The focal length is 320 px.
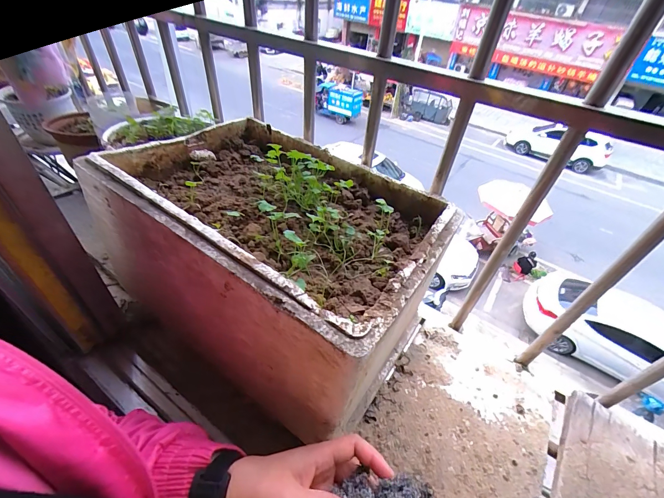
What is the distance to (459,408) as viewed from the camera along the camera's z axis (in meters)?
0.465

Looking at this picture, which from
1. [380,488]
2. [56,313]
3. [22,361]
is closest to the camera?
[22,361]

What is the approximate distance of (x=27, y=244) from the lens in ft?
1.148

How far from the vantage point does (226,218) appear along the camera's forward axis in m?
0.416

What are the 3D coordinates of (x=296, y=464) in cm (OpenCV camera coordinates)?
(-3.1, 19.1, 28.2)

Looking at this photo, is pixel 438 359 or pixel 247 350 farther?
pixel 438 359

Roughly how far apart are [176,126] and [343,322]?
23.67 inches

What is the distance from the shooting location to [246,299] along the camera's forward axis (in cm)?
30.0

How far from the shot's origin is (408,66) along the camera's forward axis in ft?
1.187

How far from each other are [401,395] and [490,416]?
0.426 feet

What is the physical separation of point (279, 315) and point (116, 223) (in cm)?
27.8

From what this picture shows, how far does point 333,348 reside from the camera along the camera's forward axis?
25.4cm

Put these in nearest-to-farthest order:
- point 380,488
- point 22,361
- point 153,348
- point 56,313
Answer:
point 22,361
point 380,488
point 56,313
point 153,348

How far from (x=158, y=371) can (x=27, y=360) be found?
271 mm

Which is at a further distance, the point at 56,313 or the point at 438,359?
the point at 438,359

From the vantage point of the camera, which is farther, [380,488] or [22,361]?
[380,488]

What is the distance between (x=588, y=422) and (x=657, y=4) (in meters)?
0.500

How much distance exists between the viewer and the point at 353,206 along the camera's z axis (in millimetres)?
466

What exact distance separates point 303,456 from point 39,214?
0.370 metres

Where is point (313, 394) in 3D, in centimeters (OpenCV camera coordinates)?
(-1.8, 14.5, 31.7)

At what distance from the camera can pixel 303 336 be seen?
270mm

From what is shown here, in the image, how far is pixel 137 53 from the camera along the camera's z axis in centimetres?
78.6

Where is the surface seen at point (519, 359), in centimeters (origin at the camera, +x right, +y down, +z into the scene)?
(31.6, 18.6, 53.8)
